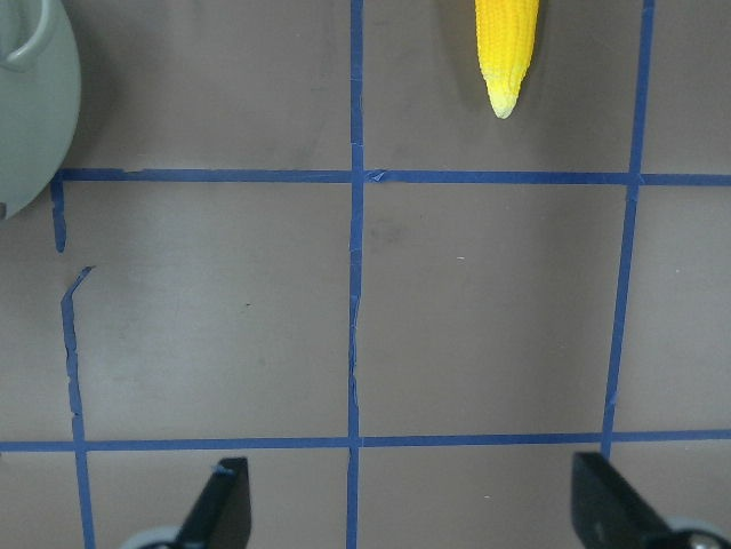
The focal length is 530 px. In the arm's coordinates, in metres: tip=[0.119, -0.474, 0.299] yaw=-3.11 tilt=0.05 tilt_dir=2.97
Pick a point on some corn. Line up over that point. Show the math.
Corn: pixel (506, 22)
Where the gripper would land: (364, 299)
Offset right in the picture ≈ 0.106 m
Offset up in the picture ≈ 0.210 m
Picture right, in the arm's axes = (cos(yaw), sin(yaw)) = (cos(-3.11), sin(-3.11)) = (-1.000, -0.032)
Picture up, in the arm's axes = (-sin(yaw), cos(yaw)) = (0.032, -1.000)
Move = offset right × picture right + offset up × picture up = 0.106 × (-1.000, -0.032) + 0.210 × (0.032, -1.000) = (-0.099, -0.213) m
Goal = tip + move = (0.119, -0.474) + (-0.099, -0.213) = (0.020, -0.687) m
Length of the move = √((-0.099)² + (-0.213)²) = 0.235 m
Lined up already (within 0.02 m)? 0.235 ≥ 0.02, so no
